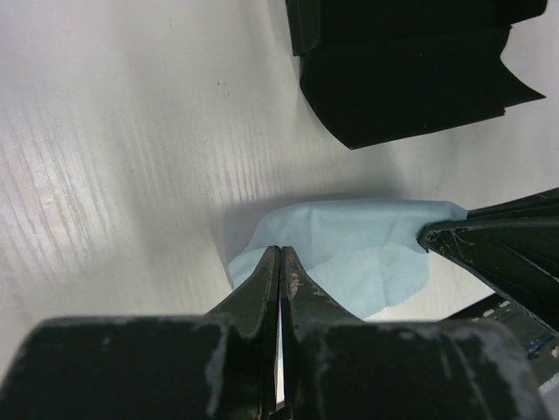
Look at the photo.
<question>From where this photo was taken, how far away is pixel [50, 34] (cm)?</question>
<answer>about 13.4 centimeters</answer>
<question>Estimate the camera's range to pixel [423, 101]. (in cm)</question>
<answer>about 18.8 centimeters</answer>
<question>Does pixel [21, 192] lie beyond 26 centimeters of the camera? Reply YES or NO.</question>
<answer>NO</answer>
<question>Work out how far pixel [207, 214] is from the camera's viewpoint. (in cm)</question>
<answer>about 17.3 centimeters</answer>
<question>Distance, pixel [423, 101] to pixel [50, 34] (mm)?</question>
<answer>about 179 millimeters</answer>
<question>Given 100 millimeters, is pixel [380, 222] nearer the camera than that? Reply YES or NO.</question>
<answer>NO</answer>
